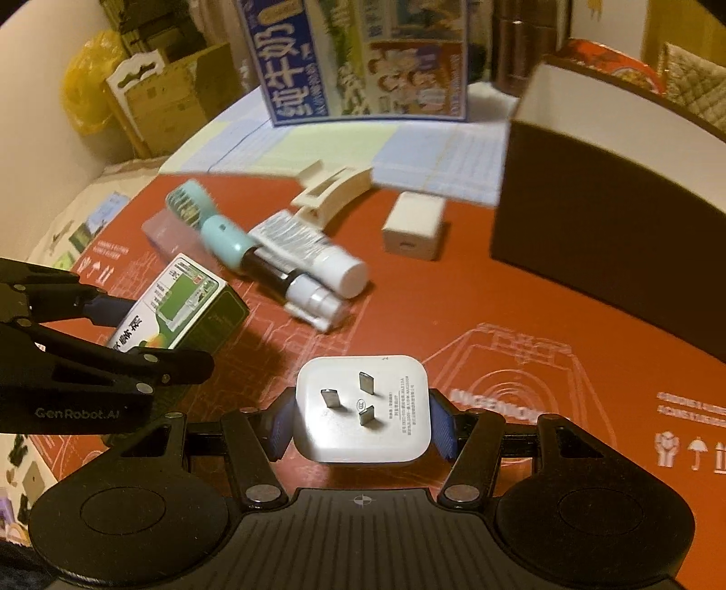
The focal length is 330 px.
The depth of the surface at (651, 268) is 0.166 meters.
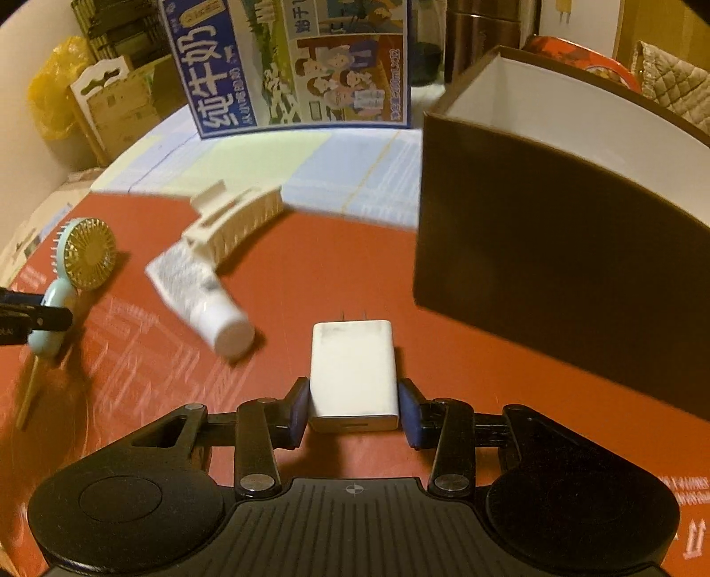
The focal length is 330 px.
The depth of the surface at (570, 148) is 0.263 meters.
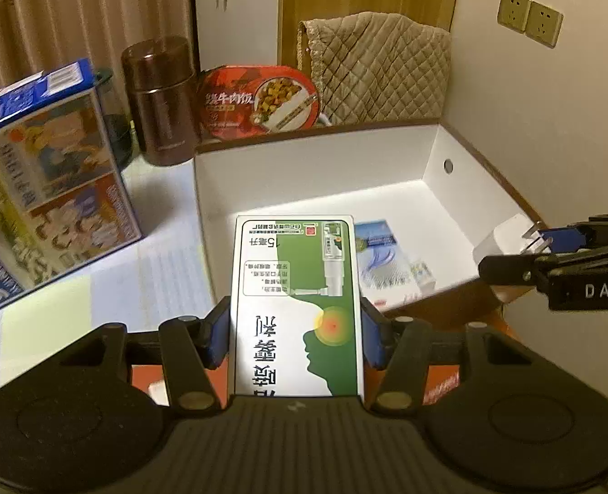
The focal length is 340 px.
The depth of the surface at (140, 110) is 0.437 meters.
